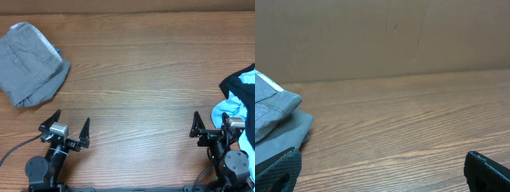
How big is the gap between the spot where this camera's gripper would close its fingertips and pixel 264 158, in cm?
22.9

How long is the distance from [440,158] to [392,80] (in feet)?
1.215

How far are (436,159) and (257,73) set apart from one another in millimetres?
371

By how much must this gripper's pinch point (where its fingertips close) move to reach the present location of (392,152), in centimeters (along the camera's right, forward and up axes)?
(2.0, 23.6, -7.5)

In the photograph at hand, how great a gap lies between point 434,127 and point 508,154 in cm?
15.3

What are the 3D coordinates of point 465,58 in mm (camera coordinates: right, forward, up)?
(366, 753, 165)

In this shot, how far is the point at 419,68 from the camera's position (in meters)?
0.697

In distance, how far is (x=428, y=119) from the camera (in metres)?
0.434

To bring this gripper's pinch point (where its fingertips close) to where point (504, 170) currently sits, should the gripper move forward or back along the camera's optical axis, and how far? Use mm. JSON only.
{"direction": "back", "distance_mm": 26}

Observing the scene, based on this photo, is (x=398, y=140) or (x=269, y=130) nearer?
(x=269, y=130)

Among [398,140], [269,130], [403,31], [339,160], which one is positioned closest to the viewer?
[269,130]

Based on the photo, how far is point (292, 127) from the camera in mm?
308

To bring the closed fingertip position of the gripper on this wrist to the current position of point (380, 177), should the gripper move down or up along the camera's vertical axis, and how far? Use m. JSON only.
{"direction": "down", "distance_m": 0.099}

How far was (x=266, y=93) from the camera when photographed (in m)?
0.294

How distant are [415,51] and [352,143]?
443 millimetres

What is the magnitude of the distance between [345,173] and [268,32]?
0.438 metres

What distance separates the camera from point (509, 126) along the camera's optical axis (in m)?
0.426

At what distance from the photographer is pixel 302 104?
0.463 meters

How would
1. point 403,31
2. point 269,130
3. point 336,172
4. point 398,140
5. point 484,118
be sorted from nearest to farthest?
point 269,130
point 336,172
point 398,140
point 484,118
point 403,31

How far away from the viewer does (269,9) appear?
44.8 centimetres

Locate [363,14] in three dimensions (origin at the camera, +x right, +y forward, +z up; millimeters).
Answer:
(-57, 523, 247)

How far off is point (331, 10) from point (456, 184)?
516 mm

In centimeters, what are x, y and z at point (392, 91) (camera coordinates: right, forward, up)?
(3.2, 55.8, 1.4)

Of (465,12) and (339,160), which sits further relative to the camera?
(465,12)

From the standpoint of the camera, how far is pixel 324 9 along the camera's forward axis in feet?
1.593

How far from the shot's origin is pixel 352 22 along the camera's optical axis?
20.67 inches
